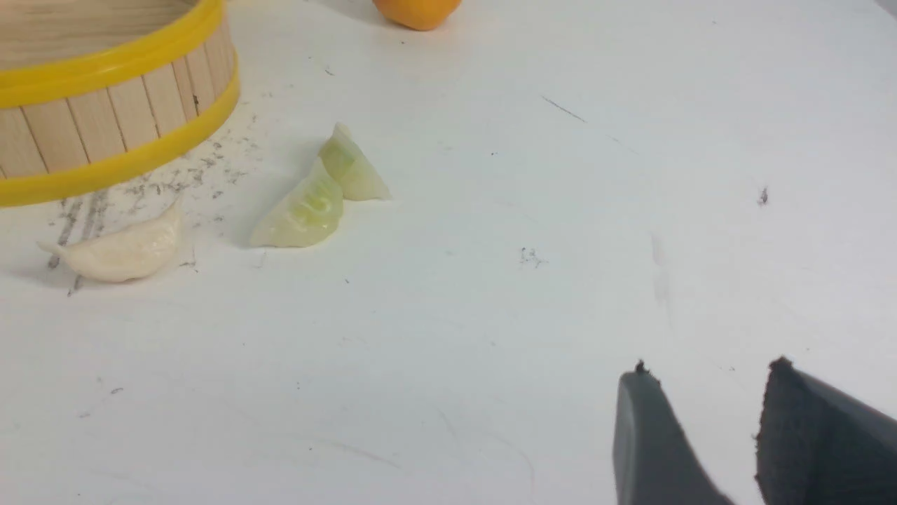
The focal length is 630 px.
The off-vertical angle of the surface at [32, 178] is 2°.
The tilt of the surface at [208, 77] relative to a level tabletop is 90°.
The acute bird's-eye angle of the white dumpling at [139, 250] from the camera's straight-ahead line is 58°.
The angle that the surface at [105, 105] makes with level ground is 88°.
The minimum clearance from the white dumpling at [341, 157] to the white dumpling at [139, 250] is 7.3 centimeters.
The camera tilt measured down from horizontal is 43°.
